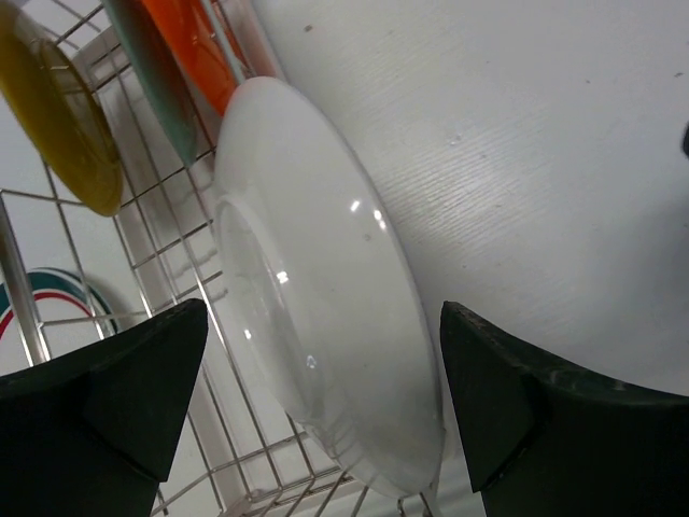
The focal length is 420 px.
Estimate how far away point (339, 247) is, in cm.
12.8
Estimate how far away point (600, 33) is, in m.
0.282
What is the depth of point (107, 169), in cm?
28.8
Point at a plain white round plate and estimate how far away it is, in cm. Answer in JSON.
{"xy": [313, 248], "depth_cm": 13.5}
